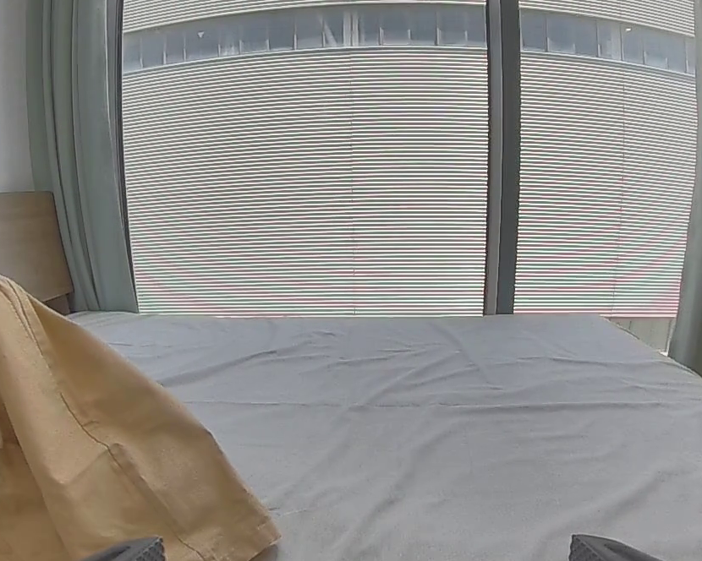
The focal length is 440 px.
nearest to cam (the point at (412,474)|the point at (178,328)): point at (412,474)
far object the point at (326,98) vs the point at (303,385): point at (326,98)
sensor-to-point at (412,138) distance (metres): 1.52
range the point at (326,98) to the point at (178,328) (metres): 0.94
